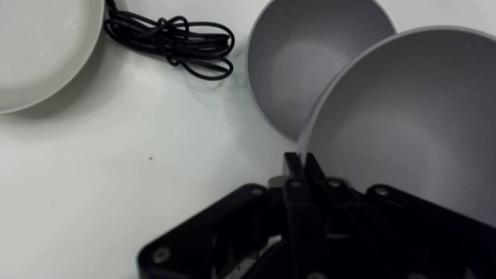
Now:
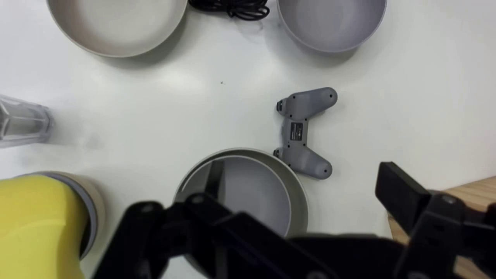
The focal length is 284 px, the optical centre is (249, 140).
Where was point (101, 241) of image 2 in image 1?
out of view
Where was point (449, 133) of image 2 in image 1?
hidden
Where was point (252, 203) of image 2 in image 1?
out of view
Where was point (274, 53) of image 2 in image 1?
[234, 123]
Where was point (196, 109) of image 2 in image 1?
[107, 195]
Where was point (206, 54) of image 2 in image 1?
[132, 114]
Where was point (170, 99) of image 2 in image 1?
[66, 176]
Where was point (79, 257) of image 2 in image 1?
out of view
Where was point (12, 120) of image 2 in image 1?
out of view
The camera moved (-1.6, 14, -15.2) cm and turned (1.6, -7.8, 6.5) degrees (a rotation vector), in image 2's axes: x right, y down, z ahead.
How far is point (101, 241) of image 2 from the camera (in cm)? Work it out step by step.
In image 1: out of view, so can't triangulate
Depth ≈ 49.1 cm
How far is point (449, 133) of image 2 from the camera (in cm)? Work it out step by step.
In image 1: hidden, so can't triangulate
Depth ≈ 50.7 cm
